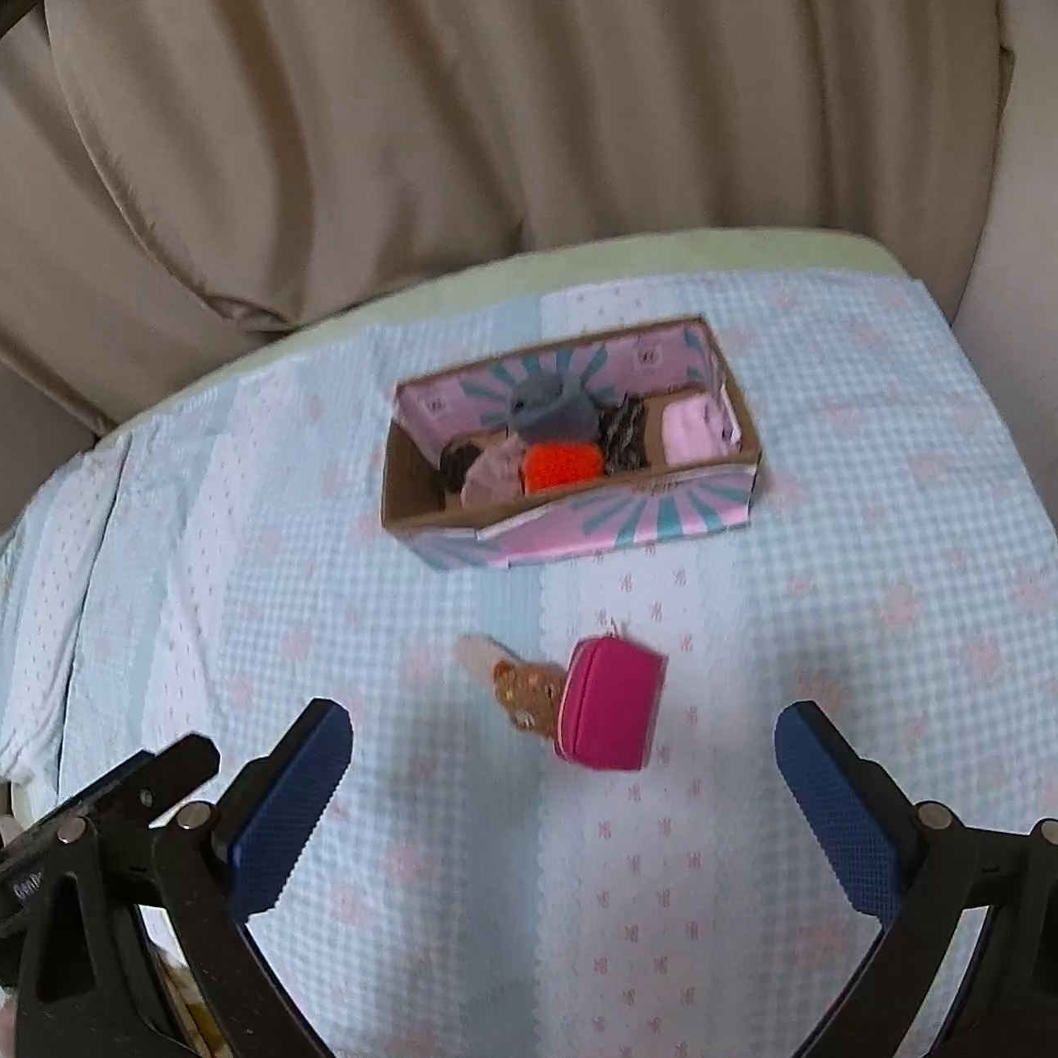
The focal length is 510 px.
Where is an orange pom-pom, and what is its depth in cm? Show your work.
Pixel: (551, 463)
Opposite edges: (522, 472), (601, 453)
Apparent span = sqrt((601 - 522)^2 + (472 - 453)^2) = 81 px
Actual span: about 7.2 cm
Depth = focal length * actual span / apparent span = 510 * 7.2 / 81 = 45.3 cm
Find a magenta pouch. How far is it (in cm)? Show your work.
Pixel: (615, 679)
Opposite edges: (597, 768), (622, 637)
Apparent span = sqrt((622 - 597)^2 + (768 - 637)^2) = 133 px
Actual span: about 9.9 cm
Depth = focal length * actual span / apparent span = 510 * 9.9 / 133 = 38.0 cm
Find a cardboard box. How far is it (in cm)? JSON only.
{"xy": [661, 363], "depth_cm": 46.6}
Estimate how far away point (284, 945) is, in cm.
34.1
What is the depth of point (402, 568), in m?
0.499
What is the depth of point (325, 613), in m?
0.500
